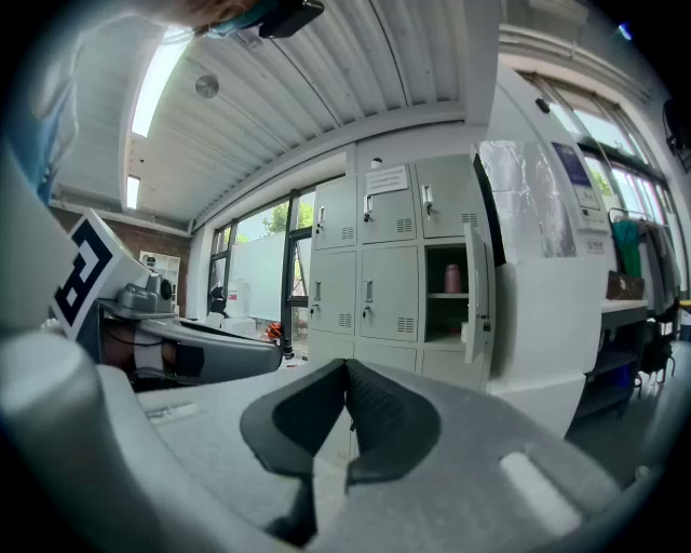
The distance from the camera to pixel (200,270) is 3.049 metres.
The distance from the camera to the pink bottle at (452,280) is 0.679 metres.
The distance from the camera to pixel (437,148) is 1.100 metres.
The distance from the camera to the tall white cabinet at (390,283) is 0.729 metres.
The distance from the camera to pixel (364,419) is 0.081 metres.
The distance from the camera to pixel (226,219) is 3.004 metres.
